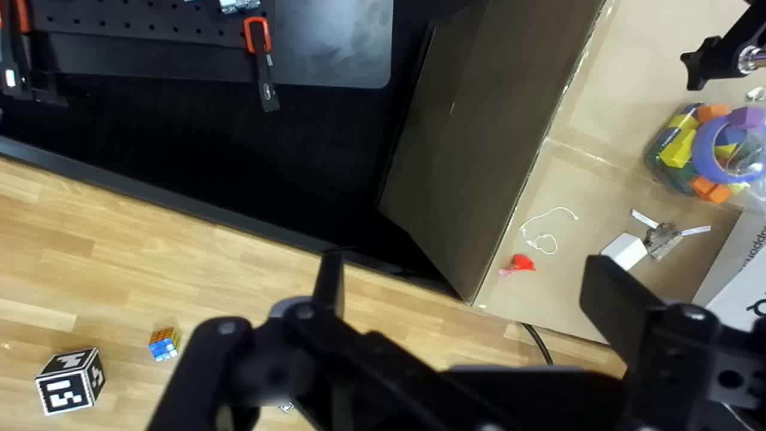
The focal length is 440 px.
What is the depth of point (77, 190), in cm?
55.8
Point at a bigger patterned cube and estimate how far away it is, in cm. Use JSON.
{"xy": [70, 381], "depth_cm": 55.3}
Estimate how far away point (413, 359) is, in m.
0.09
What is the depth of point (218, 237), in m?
0.62
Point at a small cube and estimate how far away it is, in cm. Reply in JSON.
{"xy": [711, 111], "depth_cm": 63.5}
